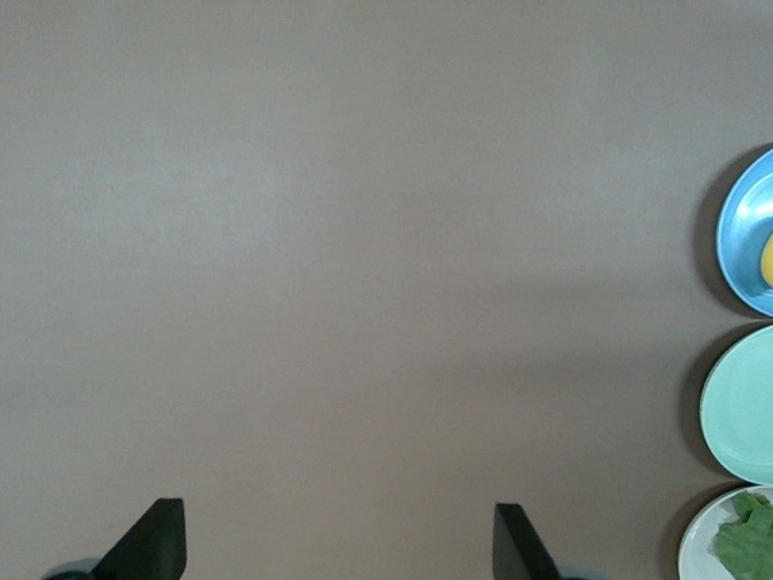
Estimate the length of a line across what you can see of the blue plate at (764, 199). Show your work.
Actual size ~ 16.4 cm
Edge pixels: (758, 158), (758, 310)
Apparent size = 310 - 158 = 152 px
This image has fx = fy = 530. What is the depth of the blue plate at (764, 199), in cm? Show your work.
Distance = focal length * actual size / apparent size = 530 * 16.4 / 152 = 57.2 cm
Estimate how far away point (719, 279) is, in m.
0.596
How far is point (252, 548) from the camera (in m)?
0.659
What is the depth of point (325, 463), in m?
0.638
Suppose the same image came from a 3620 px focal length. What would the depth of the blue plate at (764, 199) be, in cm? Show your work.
Distance = focal length * actual size / apparent size = 3620 * 16.4 / 152 = 390.6 cm
